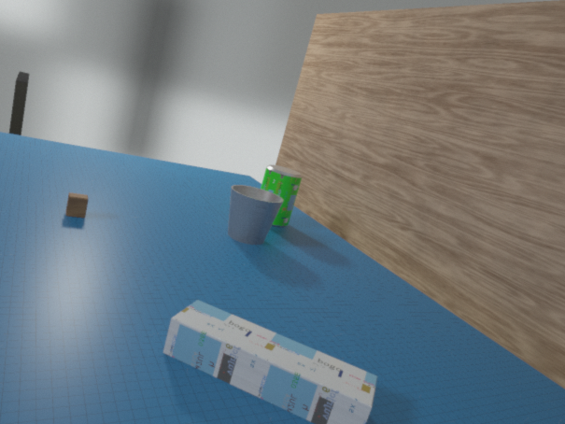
<question>How far back is the cup at x=251, y=213 relative to the box at x=273, y=368, as seen by the camera?</question>
<answer>approximately 34.9 centimeters</answer>
<question>How much distance separates the camera from the can at x=284, y=188?</question>
<answer>approximately 85.1 centimeters</answer>
<question>Tell me: the spot at x=386, y=394 or the block at x=77, y=205, which is nearer the camera?</question>
<answer>the spot at x=386, y=394</answer>
<question>Is it the spot at x=304, y=402 or the spot at x=236, y=234 that's farther from the camera?</question>
<answer>the spot at x=236, y=234</answer>
<question>I'm wondering how far the box at x=273, y=368 is from the cup at x=251, y=213.</question>
<answer>approximately 37.3 centimeters</answer>
<question>At what distance from the camera does the spot at x=216, y=353 appear?</question>
<answer>approximately 37.5 centimeters</answer>
<question>Using depth, how far is the block at x=77, y=205 from the can at x=284, y=188?</question>
<answer>approximately 37.0 centimeters</answer>
<question>Of the two, the spot at x=255, y=315 and the spot at x=21, y=200, which is closest to the camera?</question>
<answer>the spot at x=255, y=315</answer>
